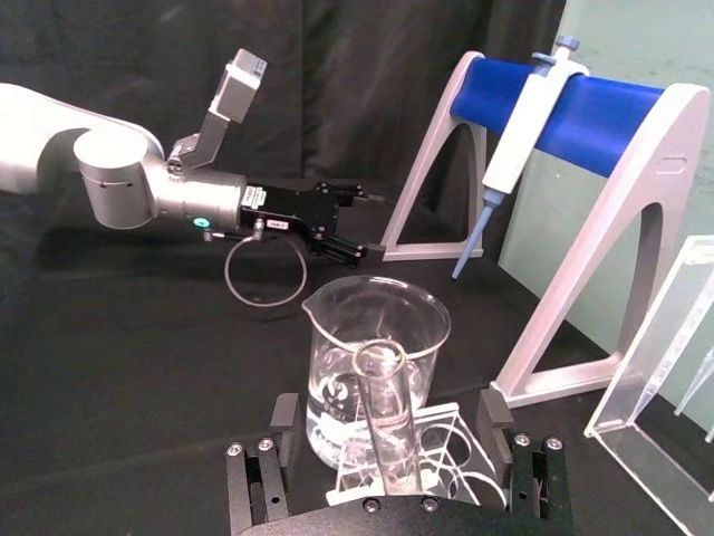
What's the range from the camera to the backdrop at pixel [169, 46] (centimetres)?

about 71.3 centimetres

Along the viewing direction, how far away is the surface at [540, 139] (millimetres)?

about 400 millimetres

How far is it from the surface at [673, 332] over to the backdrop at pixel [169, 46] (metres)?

about 0.783 metres

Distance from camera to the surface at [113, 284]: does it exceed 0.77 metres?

nope

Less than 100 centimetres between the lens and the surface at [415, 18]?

yep

